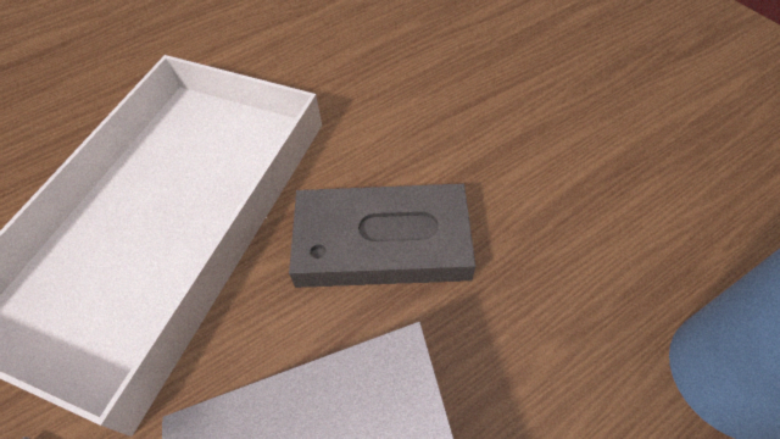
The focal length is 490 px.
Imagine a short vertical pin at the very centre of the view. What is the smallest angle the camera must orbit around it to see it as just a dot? roughly 33°
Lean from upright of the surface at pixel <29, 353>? roughly 90°
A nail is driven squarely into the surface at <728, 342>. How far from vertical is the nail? roughly 90°
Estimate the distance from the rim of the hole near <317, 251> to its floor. roughly 0.4 centimeters
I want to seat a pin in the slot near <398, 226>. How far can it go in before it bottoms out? roughly 0.4 centimeters
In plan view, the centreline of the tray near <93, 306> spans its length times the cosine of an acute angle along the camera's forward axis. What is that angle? roughly 23°
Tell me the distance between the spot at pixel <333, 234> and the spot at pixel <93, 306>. roughly 12.6 centimeters
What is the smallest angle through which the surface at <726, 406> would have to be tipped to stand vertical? roughly 0°
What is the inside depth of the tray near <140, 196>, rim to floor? roughly 2.4 centimeters
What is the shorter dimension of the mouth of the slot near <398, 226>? roughly 1.7 centimeters
